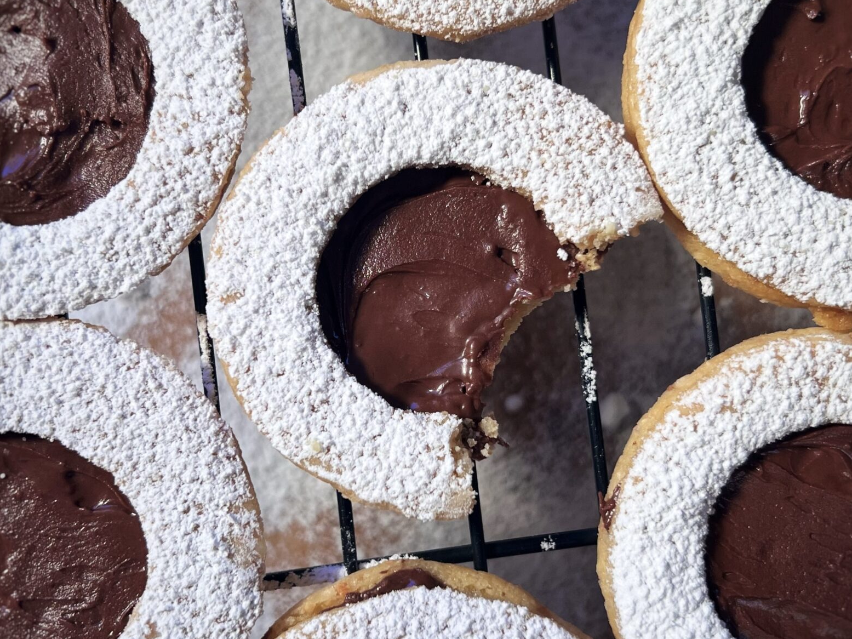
What is the depth value of the round cookie with hole near <410, 266>, in cm? Number only. Answer: 16.0
The point at <448, 614> vs the point at <556, 471>, which is nearer the lens? Answer: point at <448, 614>
For this image, determine the depth of the point at <601, 212>. [cm] Number only. Answer: 16.0
